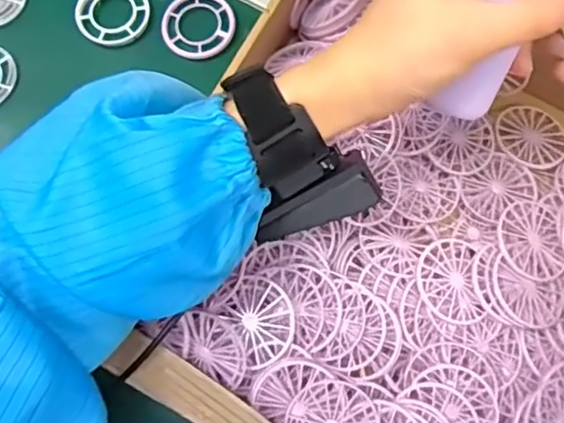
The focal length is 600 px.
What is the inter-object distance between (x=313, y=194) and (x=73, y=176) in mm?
117

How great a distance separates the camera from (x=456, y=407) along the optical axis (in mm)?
344

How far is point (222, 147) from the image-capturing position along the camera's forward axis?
0.876 feet

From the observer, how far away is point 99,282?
0.879 ft

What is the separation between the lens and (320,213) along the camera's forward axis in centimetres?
31.8

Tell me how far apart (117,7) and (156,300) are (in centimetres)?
25.6

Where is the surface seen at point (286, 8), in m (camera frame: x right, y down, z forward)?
(0.003, -0.131, 0.372)

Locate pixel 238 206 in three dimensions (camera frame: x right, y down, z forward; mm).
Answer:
(-20, -4, 281)

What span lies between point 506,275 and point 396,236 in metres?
0.071

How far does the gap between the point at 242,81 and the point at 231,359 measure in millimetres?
158

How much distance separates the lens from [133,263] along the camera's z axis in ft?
0.860

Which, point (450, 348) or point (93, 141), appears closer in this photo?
point (93, 141)

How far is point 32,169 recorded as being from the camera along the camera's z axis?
27.8cm

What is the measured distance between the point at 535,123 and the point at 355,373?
215 millimetres

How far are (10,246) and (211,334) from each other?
0.124m

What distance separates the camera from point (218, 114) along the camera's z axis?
0.272 m

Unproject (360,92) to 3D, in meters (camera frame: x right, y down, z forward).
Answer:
(0.036, -0.054, 0.262)

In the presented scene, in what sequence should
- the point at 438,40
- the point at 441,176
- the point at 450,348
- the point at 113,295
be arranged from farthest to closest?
1. the point at 441,176
2. the point at 450,348
3. the point at 113,295
4. the point at 438,40

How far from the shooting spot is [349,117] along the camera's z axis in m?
0.274

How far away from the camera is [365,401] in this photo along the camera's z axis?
34.2cm

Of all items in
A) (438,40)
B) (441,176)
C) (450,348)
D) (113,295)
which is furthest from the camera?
(441,176)

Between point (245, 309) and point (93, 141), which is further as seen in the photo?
point (245, 309)
